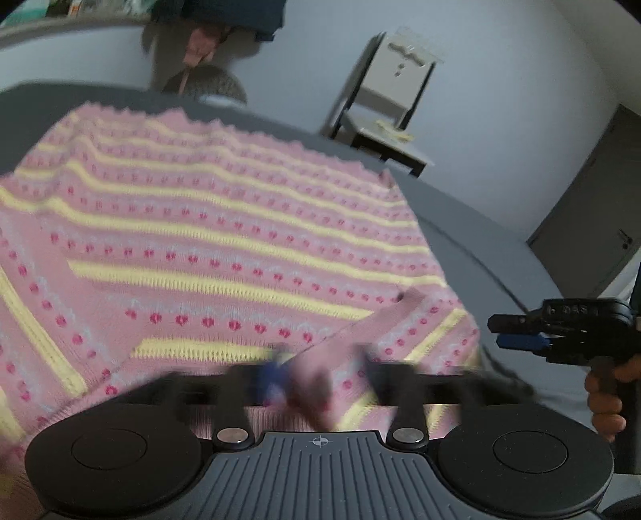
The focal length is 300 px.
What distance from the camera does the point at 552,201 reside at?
2080mm

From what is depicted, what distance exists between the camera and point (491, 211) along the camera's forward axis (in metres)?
2.107

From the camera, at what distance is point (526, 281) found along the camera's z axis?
1.554 feet

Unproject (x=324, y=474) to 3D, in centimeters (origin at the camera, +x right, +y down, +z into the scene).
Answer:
(0.2, 4.0, 5.2)

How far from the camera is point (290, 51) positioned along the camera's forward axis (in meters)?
1.240

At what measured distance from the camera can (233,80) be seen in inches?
50.69

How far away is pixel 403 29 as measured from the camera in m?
1.172

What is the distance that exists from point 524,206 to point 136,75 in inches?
114.00

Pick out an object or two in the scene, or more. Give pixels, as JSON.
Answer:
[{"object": "sweater", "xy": [224, 248]}]

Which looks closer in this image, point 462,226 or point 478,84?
point 462,226

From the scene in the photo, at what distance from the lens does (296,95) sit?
1.421 metres

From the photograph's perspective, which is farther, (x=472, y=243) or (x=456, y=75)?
(x=456, y=75)

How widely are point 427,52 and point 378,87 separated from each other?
40.2 cm

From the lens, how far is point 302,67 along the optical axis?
131.2 centimetres

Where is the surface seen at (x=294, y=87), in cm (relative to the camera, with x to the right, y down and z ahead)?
(-10.9, -103.3, 138.7)

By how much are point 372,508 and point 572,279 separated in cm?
280.9

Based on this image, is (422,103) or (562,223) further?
(562,223)

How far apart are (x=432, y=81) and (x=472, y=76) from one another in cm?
30.1
